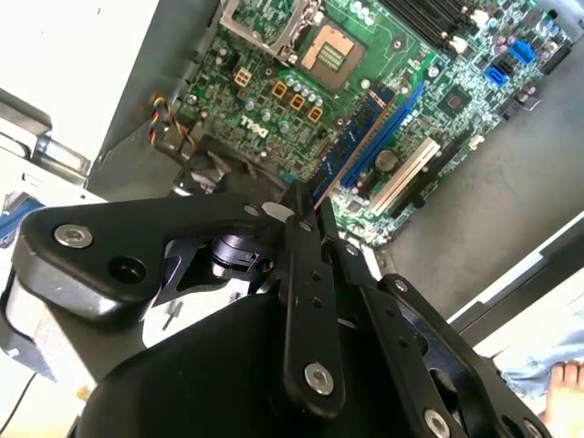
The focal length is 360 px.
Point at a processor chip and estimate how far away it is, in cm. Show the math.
Location: (333, 55)
Edges: (312, 42), (351, 70)
Size in pixels = √((351 - 312)² + (70 - 42)²) = 48 px
Actual size ≈ 3.9 cm
Distance = focal length × actual size / size in pixels = 360 × 3.9 / 48 = 29.2 cm
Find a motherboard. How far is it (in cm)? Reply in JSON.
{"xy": [338, 87], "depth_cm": 30.4}
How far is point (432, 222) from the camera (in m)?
0.34
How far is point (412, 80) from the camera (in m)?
0.30
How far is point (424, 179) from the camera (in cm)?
34.4
